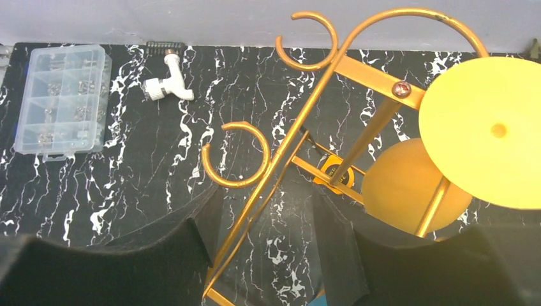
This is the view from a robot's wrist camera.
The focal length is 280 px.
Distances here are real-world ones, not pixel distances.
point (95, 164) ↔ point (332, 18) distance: 49.0 cm
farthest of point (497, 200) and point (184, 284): point (497, 200)
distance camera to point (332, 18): 46.1 cm
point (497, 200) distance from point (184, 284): 13.1 cm
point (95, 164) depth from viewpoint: 49.8 cm
